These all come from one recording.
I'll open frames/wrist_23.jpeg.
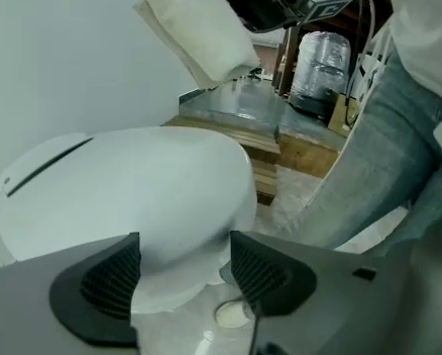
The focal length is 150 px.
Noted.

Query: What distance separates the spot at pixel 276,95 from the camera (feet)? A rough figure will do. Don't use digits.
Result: nine feet
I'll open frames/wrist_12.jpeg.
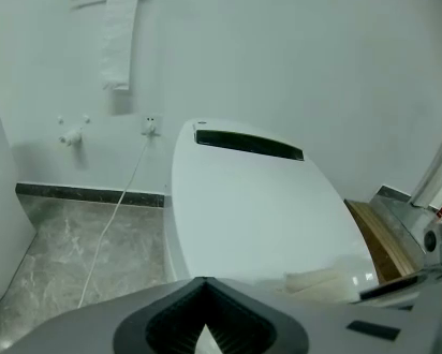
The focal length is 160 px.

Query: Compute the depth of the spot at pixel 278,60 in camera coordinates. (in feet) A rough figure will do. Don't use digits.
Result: two feet
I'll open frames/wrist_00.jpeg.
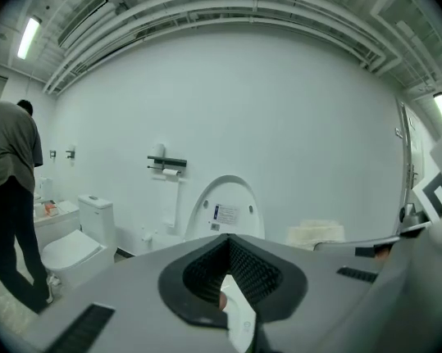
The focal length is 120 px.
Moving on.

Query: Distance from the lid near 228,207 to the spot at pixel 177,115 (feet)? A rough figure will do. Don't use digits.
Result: three feet
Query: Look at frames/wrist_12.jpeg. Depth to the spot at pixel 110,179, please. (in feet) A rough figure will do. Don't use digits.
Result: two feet
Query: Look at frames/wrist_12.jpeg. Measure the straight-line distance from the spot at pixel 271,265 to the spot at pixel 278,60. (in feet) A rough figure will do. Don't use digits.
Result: two feet
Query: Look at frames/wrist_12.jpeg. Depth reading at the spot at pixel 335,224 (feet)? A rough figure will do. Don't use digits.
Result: one foot
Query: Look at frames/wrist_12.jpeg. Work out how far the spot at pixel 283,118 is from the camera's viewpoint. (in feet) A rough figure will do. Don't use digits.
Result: two feet
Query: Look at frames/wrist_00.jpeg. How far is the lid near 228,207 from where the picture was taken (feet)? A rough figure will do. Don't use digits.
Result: two feet
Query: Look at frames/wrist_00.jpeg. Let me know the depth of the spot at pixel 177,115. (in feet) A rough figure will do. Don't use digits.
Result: three feet
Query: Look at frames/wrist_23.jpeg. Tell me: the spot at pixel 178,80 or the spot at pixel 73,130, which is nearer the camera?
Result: the spot at pixel 73,130
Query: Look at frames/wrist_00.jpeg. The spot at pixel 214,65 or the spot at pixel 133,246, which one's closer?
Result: the spot at pixel 214,65
